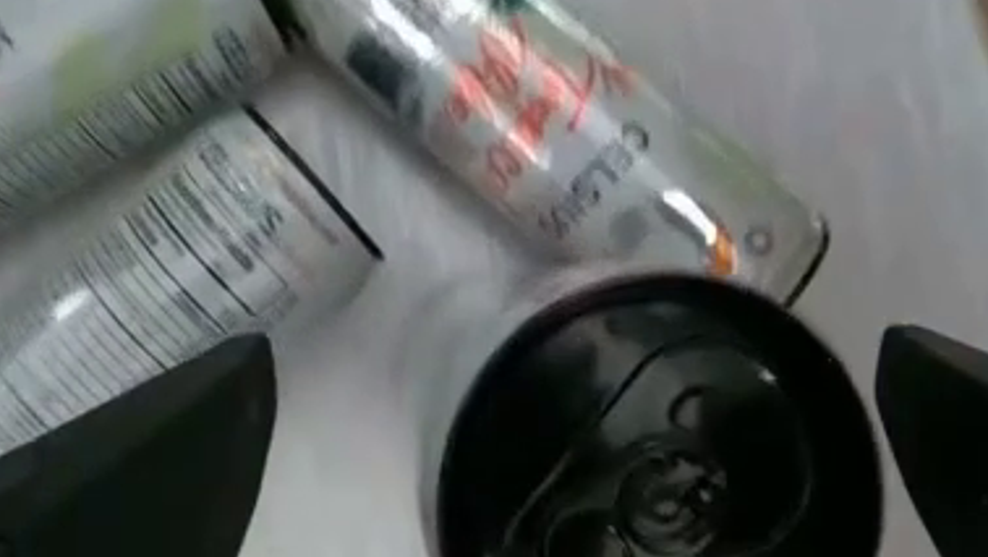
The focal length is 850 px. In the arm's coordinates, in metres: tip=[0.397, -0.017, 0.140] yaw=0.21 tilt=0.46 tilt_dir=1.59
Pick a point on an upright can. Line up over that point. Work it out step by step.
Upright can: at (654, 477)
Going straight down, the gripper lands at: (573, 383)
Offset right in the picture ≈ 0.009 m
Offset up in the picture ≈ -0.010 m
Picture right, in the arm's axes = (cos(yaw), sin(yaw)) = (cos(0.21), sin(0.21)) = (0.978, 0.208)
Picture up, in the arm's axes = (-sin(yaw), cos(yaw)) = (-0.208, 0.978)
Move = offset right × picture right + offset up × picture up = 0.009 × (0.978, 0.208) + (-0.010) × (-0.208, 0.978) = (0.011, -0.008) m
Goal = tip + move = (0.397, -0.017) + (0.011, -0.008) = (0.408, -0.025) m
Length of the move = √(0.011² + (-0.008)²) = 0.014 m
Lined up before the move (within 0.02 m)? 0.014 < 0.02, so yes
